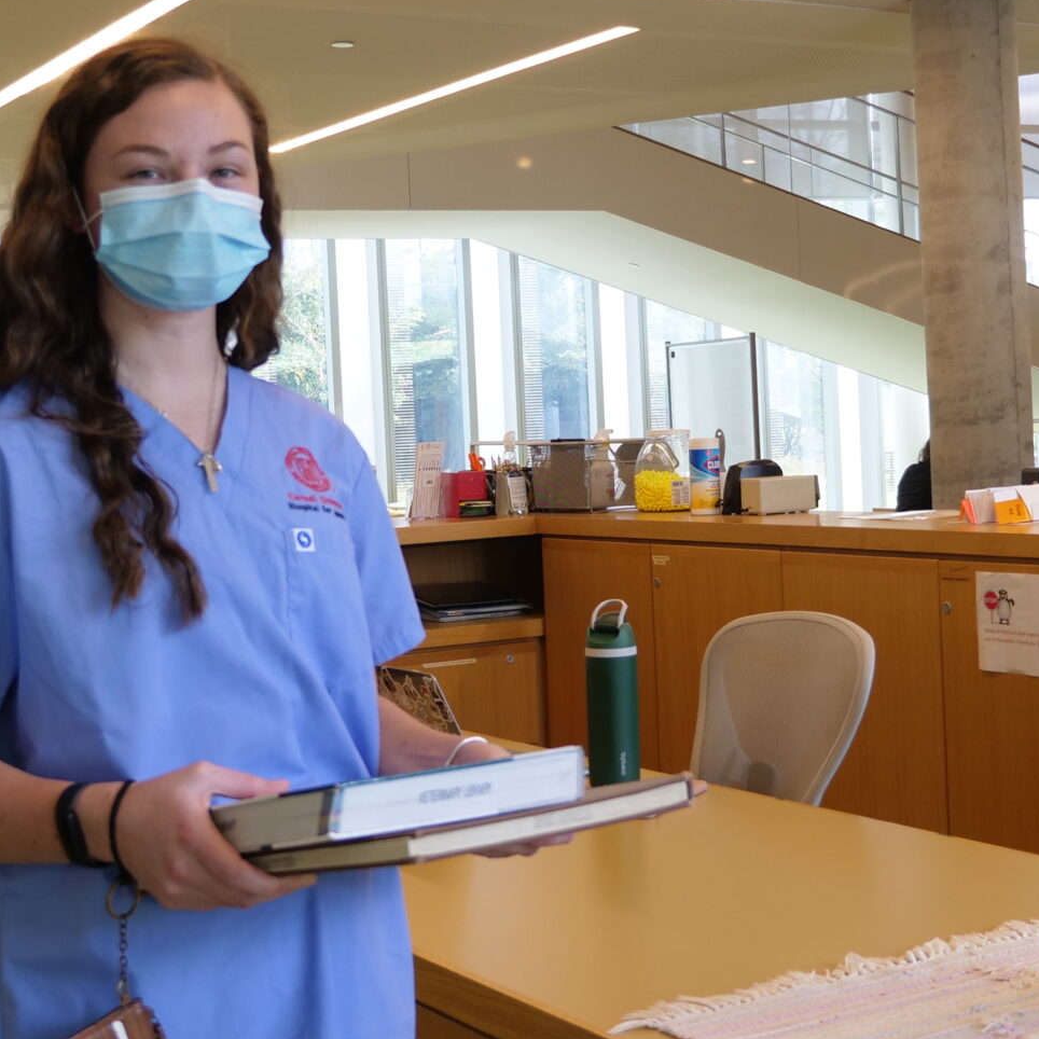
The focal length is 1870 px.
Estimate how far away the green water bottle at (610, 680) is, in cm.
278.1
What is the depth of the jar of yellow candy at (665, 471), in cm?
604.3
